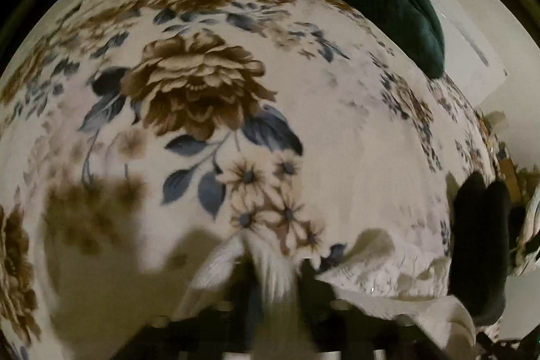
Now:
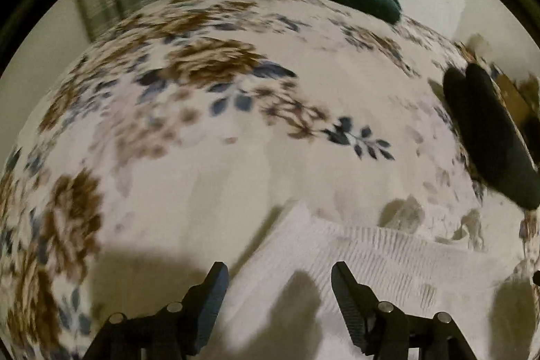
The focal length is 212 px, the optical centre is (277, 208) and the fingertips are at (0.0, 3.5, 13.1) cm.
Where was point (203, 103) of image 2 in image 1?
[156, 172]
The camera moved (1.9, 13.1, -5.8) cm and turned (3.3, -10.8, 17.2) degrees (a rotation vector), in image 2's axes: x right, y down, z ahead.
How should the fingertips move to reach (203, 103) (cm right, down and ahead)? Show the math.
In image 1: (156, 172)
Lens distortion: too large to triangulate
Depth by eye ≈ 22.0 cm
Right of the camera ≈ -8.9 cm
Down from the camera ≈ -12.7 cm
Offset = (right, down, depth) - fingertips = (-8.9, -12.7, 22.0) - (0.0, 3.5, 13.1) = (-8.9, -16.2, 8.9) cm
Between the fingers? no
